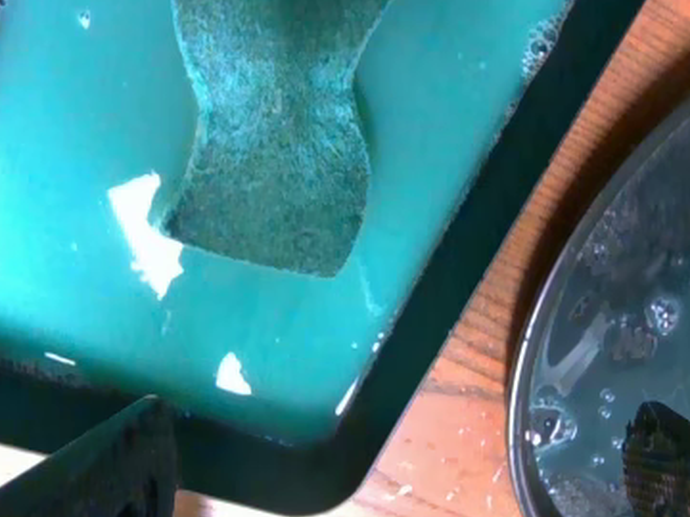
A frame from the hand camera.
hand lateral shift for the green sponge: 4.0 centimetres to the left
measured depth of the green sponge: 20.2 centimetres
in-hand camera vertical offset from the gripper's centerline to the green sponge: 2.3 centimetres up
